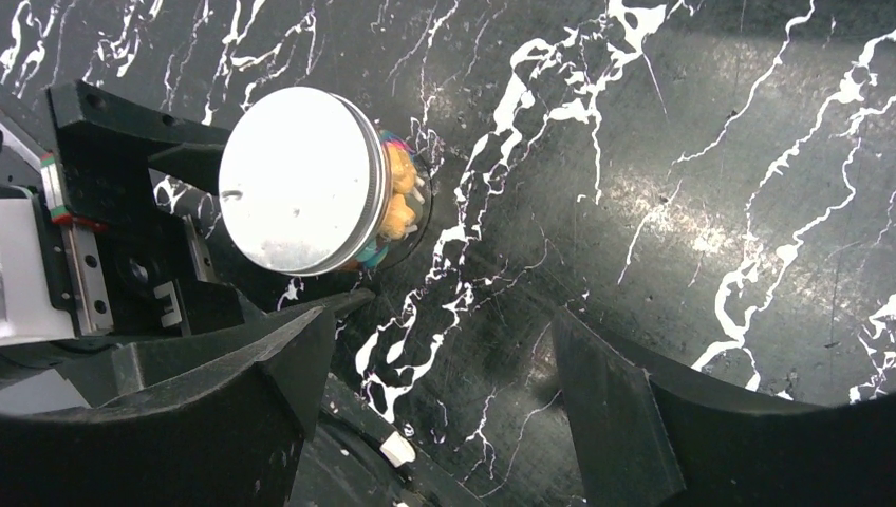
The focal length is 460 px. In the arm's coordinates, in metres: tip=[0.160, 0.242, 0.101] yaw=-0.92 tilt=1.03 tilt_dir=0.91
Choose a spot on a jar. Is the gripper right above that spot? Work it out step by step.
Jar: pixel (324, 192)
Spot straight below the gripper: (511, 312)
Error right in the picture ≈ -0.061 m
Error up in the picture ≈ 0.052 m
Picture right, in the arm's axes = (cos(yaw), sin(yaw)) = (cos(-0.92), sin(-0.92)) = (0.606, -0.796)
Picture up, in the arm's axes = (-sin(yaw), cos(yaw)) = (0.796, 0.606)
Move = error right · picture right + error up · picture up = -0.061 · (0.606, -0.796) + 0.052 · (0.796, 0.606) = (0.004, 0.080) m
New position = tip + move = (0.160, 0.242) + (0.004, 0.080) = (0.164, 0.322) m
Length of the move = √(0.004² + 0.080²) = 0.080 m
Lined up (within 0.02 m)? 0.080 ≥ 0.02, so no
